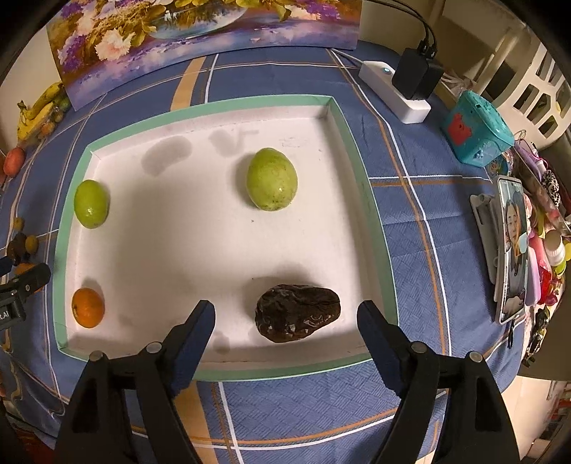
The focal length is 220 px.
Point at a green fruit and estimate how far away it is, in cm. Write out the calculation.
Pixel: (272, 177)
Edges: (246, 179), (297, 179)
Apparent span = 297 - 246 = 51 px
True span ~ 3.6 cm
Distance from the camera = focal length * true span / apparent span = 220 * 3.6 / 51 = 15.5 cm
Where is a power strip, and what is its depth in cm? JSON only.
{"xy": [375, 73], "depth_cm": 21.5}
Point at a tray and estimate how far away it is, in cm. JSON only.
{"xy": [183, 236], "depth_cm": 16.6}
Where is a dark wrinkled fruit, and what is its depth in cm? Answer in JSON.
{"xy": [290, 313], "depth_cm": 12.4}
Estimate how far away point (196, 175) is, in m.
0.183
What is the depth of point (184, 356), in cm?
6.9
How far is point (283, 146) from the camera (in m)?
0.194
